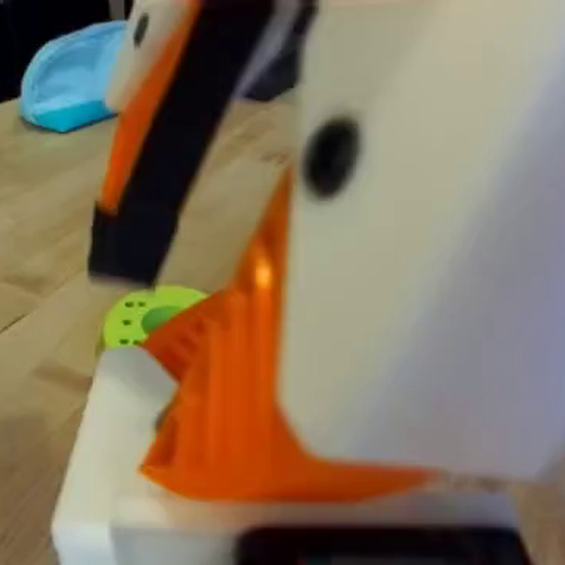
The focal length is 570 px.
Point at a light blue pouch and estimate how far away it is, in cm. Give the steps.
Position in the image: (65, 79)
Endpoints: (62, 131), (76, 32)
Apparent size = sqrt((76 - 62)^2 + (131 - 32)^2) = 100 px
True size: about 11.4 cm
Depth = focal length * true size / apparent size = 570 * 11.4 / 100 = 65.0 cm
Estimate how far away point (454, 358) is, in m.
0.072
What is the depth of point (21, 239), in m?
0.493
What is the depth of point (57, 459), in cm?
32.4
